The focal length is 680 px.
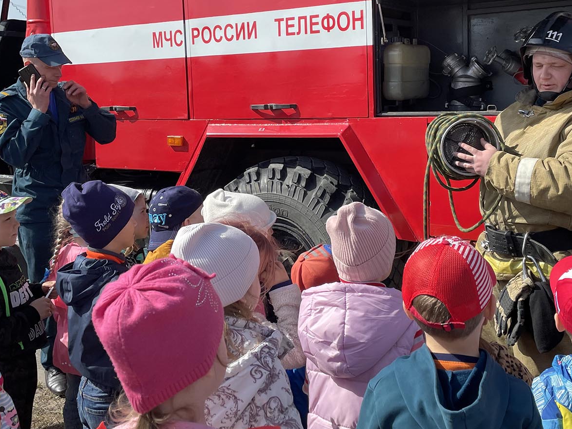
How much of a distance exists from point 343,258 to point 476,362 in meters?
0.66

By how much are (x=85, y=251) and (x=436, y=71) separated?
272cm

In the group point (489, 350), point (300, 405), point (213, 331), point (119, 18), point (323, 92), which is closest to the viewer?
point (213, 331)

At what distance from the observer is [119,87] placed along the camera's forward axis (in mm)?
4791

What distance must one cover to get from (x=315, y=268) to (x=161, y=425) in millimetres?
1450

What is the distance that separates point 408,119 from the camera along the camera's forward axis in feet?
12.2

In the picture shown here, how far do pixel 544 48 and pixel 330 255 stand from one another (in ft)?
4.21

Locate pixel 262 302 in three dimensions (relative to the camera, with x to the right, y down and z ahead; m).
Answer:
(-0.09, 0.35, 2.70)

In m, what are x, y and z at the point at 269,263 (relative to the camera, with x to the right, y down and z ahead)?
(-0.06, 0.18, 2.46)

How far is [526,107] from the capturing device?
305 cm

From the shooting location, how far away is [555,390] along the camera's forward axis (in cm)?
185

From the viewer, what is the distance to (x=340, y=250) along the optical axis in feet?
7.11

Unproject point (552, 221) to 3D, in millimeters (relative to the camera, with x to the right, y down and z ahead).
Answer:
(1127, 30, 2823)

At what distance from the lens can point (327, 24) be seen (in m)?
3.88

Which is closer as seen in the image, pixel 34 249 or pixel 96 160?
pixel 34 249

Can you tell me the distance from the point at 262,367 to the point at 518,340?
1.51m

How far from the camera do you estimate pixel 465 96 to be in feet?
13.7

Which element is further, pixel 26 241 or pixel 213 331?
pixel 26 241

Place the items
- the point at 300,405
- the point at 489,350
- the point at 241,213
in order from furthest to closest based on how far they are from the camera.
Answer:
the point at 241,213, the point at 300,405, the point at 489,350

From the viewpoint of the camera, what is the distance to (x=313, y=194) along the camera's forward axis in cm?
399

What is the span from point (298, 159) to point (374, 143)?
1.74ft

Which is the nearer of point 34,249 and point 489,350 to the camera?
point 489,350

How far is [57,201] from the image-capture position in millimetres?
4212
